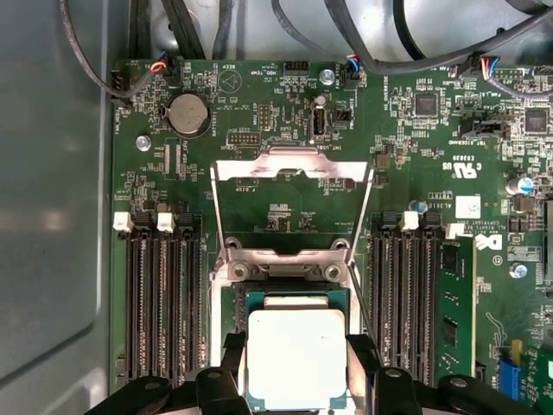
The 3D distance between the spot at x=187, y=282 and the cpu cover at pixel x=294, y=166 comes to 0.080 meters.
The socket at pixel x=241, y=304 appears at a camera distance of 0.154 meters.
The depth of the spot at x=207, y=32 is 0.194 meters.
The depth at the cpu cover at pixel x=294, y=166 is 0.175 meters.
From the socket at pixel x=241, y=304 to the spot at x=207, y=32 it is 0.152 meters.
The actual distance between the spot at x=159, y=123 and the spot at x=207, y=274 is close to 0.082 meters.
The spot at x=395, y=381 is at a depth of 0.099 meters.
